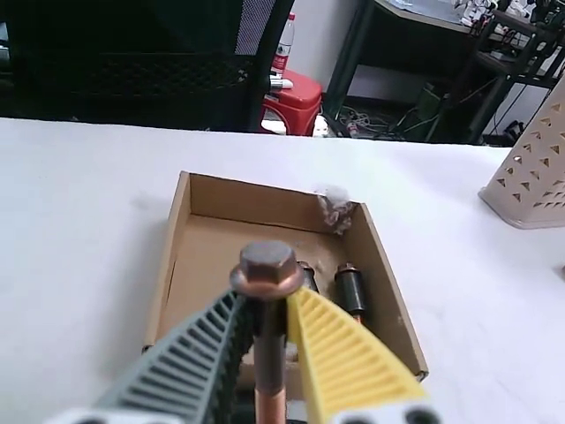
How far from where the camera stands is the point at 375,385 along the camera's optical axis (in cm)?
8.5

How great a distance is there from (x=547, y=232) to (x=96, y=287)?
1.930 feet

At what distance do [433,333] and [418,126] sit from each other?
1911 millimetres

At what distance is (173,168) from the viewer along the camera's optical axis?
1.304 ft

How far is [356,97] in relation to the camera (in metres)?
2.29

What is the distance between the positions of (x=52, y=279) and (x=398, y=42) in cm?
214.4

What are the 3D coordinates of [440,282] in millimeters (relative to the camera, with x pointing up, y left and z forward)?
(-69, -154, 392)

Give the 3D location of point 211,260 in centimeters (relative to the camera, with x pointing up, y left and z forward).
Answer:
(-3.8, 5.7, 31.4)

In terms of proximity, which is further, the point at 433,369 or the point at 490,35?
the point at 490,35

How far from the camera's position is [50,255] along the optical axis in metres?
0.27

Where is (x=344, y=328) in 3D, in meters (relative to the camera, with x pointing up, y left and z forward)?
(-0.030, -0.016, 0.102)

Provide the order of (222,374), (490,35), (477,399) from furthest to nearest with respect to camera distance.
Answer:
(490,35)
(477,399)
(222,374)

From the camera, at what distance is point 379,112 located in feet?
7.78

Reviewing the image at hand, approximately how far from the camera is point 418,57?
2126mm

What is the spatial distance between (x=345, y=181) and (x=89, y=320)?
1.100 feet

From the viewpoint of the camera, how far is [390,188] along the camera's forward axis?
0.52 meters

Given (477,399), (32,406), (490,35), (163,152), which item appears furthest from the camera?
(490,35)

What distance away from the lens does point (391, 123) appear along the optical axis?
7.550 ft

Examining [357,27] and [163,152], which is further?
[357,27]

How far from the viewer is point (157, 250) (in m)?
0.30

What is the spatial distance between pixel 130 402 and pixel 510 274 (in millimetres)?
464

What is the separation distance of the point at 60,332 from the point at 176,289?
2.95 inches

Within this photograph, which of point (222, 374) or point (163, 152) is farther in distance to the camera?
point (163, 152)
